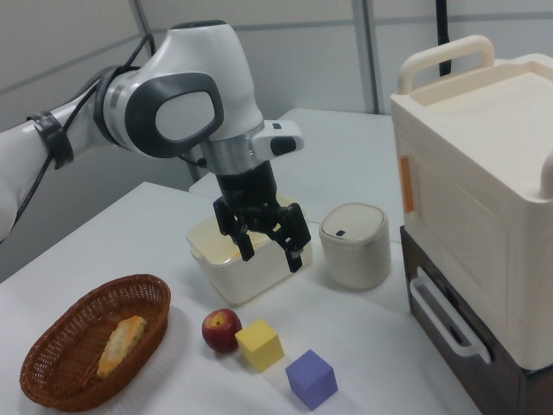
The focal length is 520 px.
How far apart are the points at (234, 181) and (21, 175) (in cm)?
24.4
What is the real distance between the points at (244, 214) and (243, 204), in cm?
4.4
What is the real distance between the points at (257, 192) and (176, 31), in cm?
21.7
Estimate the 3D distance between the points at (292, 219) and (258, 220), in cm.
5.1
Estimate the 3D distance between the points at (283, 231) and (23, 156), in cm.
33.1
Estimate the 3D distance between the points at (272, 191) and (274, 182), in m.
0.014
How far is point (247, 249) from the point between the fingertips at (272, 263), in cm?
4.7
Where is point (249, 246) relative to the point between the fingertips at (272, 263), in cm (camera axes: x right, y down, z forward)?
-3.5, -2.2, 2.2
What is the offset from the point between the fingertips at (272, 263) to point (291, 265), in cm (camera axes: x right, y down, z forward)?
2.7, -0.1, -4.4
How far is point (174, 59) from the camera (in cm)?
57.6
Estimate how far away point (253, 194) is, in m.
0.677
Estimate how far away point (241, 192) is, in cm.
67.4
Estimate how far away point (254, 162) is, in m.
0.655
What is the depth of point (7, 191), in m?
0.511
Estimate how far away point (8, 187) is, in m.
0.515
